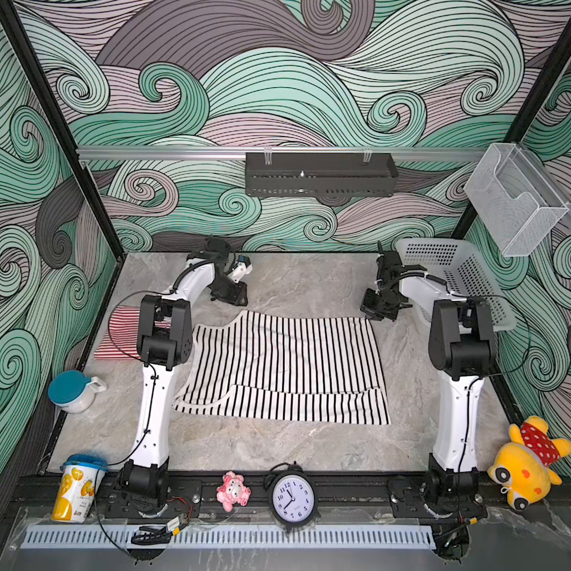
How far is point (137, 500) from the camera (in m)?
0.680
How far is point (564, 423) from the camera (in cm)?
79.4
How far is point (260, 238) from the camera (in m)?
1.215
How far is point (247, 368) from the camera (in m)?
0.947
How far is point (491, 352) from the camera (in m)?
0.598
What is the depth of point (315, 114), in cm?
90.4
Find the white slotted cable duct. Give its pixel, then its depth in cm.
(417, 536), 70.9 cm
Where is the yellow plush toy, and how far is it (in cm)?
(521, 468), 72.0 cm
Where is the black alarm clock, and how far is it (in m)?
(293, 497), 0.727 m
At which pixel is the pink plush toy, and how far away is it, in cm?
(231, 491), 72.6 cm
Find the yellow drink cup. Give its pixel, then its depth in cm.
(82, 473), 71.8 cm
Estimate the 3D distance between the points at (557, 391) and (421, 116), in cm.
75.2
